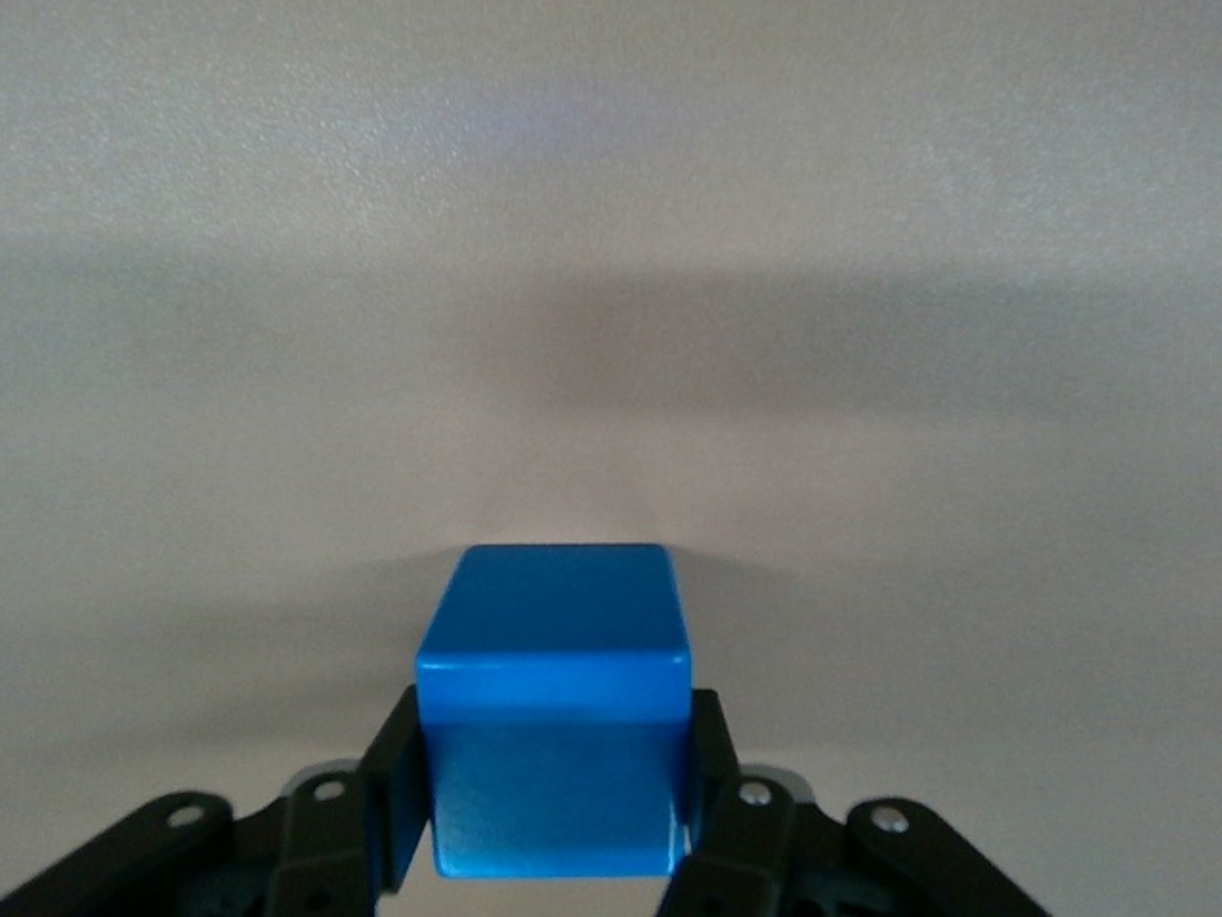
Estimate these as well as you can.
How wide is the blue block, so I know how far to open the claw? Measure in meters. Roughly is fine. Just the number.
0.05

